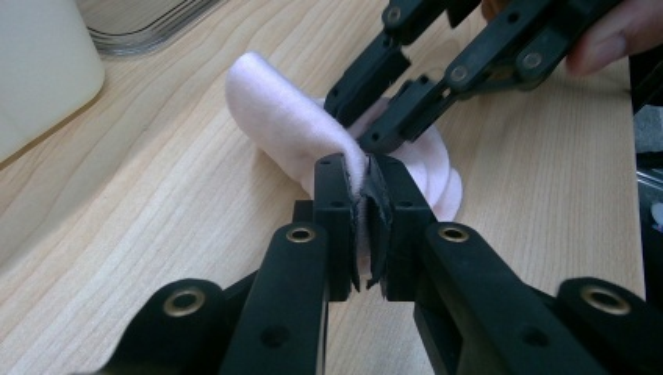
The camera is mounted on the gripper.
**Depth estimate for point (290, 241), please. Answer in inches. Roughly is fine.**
~3 inches.

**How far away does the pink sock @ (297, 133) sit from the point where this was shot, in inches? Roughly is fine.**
~4 inches.

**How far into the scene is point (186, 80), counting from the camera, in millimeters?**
~188 millimeters.

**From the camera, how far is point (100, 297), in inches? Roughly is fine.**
~5 inches.

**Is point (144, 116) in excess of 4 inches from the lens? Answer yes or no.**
Yes.

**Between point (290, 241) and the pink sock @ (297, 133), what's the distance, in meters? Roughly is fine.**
~0.04 meters.

